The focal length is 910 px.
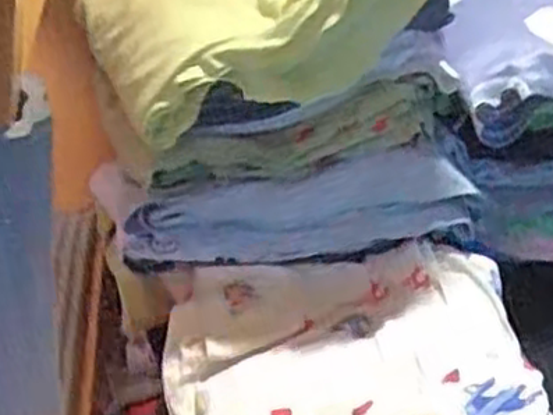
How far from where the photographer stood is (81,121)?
677 millimetres

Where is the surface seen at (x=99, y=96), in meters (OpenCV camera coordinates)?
(-0.125, -0.078, 0.658)

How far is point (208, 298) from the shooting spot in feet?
1.900

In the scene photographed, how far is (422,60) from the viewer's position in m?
0.580

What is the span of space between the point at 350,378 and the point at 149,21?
261 mm

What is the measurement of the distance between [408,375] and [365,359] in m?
0.030

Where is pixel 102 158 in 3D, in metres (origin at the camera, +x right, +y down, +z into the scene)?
(-0.131, -0.037, 0.697)

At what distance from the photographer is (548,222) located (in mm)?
658

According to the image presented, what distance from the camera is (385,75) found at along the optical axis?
1.885 feet

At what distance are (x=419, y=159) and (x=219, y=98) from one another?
5.69 inches

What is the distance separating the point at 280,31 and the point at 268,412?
0.219m

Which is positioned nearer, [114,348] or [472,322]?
[472,322]

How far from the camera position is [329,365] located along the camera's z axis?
0.540 metres

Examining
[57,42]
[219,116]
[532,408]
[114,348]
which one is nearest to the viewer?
[532,408]

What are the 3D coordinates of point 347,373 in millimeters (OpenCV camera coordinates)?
(42, 98, 531)

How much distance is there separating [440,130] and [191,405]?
0.820ft

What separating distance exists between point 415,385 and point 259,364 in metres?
0.097

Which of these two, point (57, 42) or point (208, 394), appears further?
point (57, 42)

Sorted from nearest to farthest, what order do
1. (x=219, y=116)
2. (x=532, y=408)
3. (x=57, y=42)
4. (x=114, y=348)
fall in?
(x=532, y=408) → (x=219, y=116) → (x=57, y=42) → (x=114, y=348)

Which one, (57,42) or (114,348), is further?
(114,348)

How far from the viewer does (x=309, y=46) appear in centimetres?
53.5

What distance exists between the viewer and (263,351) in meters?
0.557

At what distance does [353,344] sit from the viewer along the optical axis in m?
0.551
